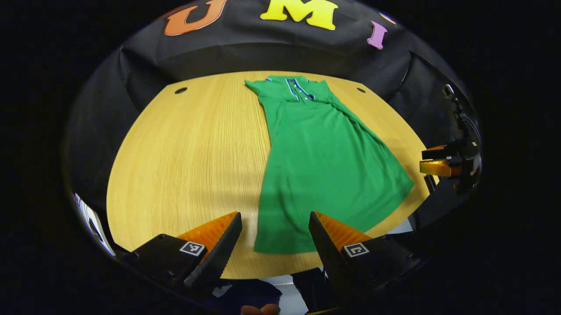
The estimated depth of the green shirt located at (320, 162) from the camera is 23.9 cm.
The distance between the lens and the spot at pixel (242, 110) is 30.8 cm.
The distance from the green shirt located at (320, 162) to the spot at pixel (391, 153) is 21.5 cm.
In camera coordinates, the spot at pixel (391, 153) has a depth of 27.1 cm.
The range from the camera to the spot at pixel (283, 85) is 40.1 cm.
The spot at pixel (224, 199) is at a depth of 18.5 cm.
